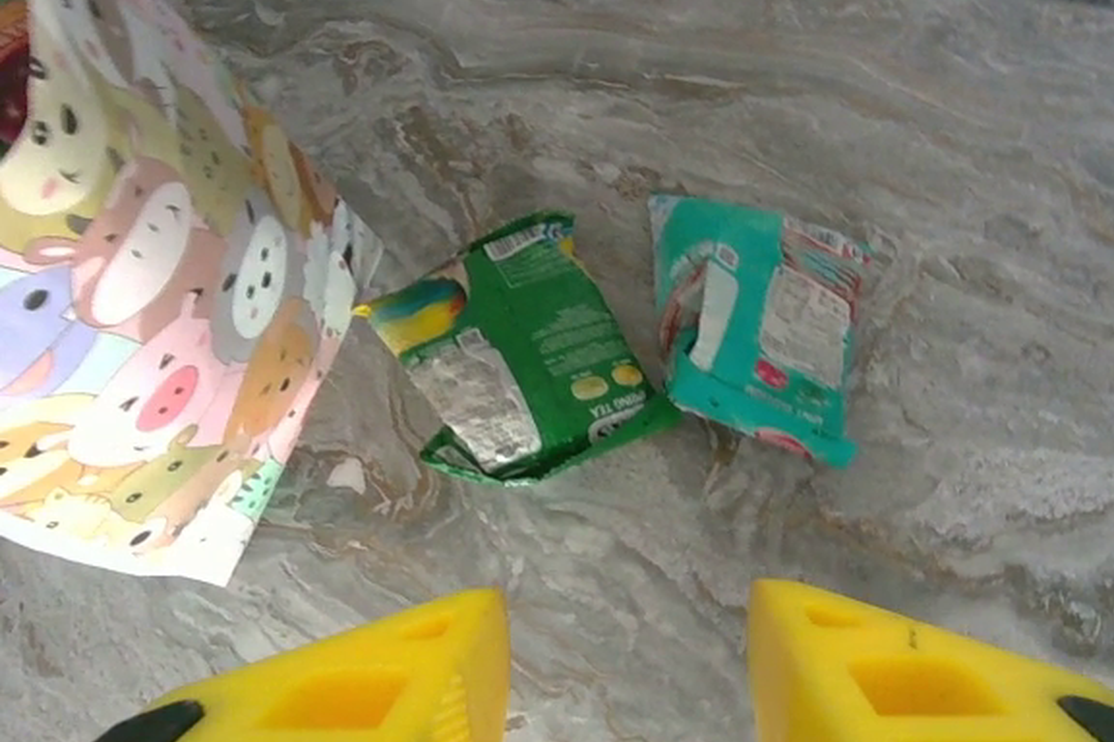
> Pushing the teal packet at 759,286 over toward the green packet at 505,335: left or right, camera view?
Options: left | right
left
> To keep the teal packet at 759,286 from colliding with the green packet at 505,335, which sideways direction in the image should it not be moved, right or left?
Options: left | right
left
